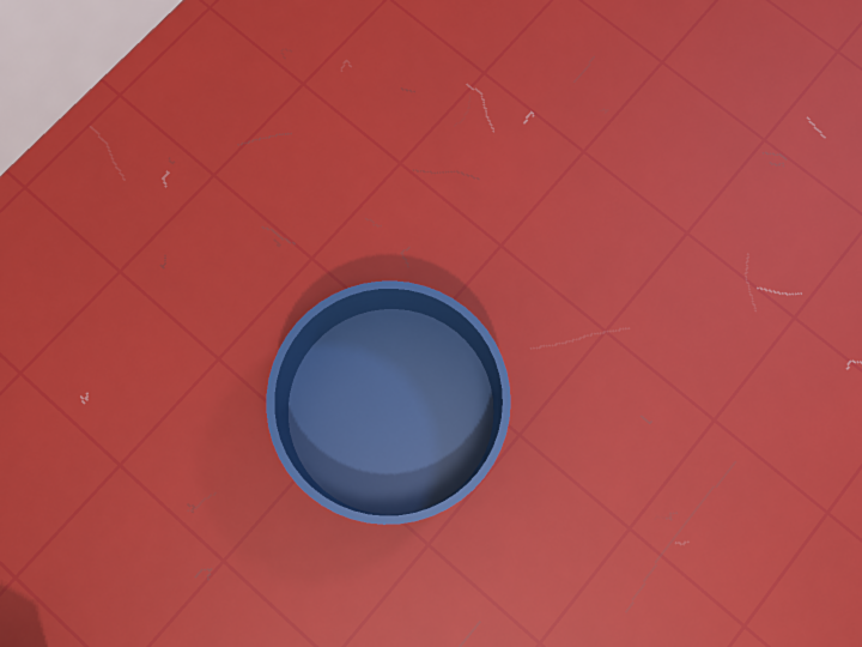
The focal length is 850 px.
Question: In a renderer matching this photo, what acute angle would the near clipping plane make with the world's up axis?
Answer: 78°.

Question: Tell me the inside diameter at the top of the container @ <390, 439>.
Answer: 6.5 centimeters.

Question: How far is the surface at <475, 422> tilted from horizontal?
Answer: 0°.

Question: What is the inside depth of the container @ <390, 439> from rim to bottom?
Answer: 2.6 centimeters.

